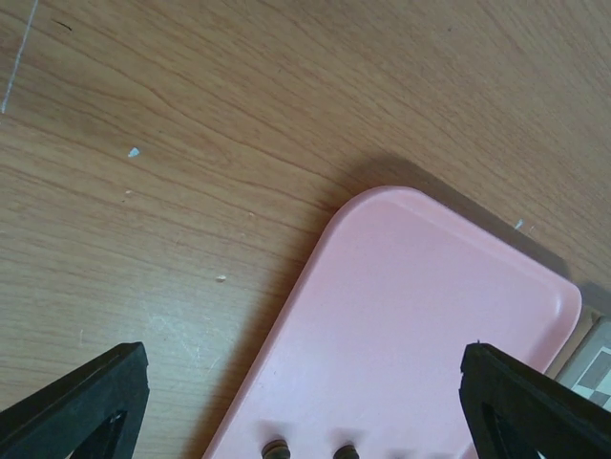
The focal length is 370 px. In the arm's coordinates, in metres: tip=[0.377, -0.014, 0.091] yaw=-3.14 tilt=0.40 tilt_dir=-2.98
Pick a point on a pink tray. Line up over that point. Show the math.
Pink tray: pixel (404, 282)
Where the gripper would land: (236, 251)
Gap right in the image ≈ 0.089 m
Gap up in the image ≈ -0.032 m
Image right, in the arm's axes = (cos(yaw), sin(yaw)) = (cos(-3.14), sin(-3.14)) = (-1.000, -0.002)
Image up, in the arm's axes = (-sin(yaw), cos(yaw)) = (0.002, -1.000)
Move = gap right × image right + gap up × image up = 0.089 × (-1.000, -0.002) + (-0.032) × (0.002, -1.000) = (-0.089, 0.032) m
Target = tip + move = (0.377, -0.014) + (-0.089, 0.032) = (0.288, 0.018) m
Distance to move = √((-0.089)² + 0.032²) = 0.095 m
Lined up before the move (within 0.02 m)? 0.095 ≥ 0.02, so no
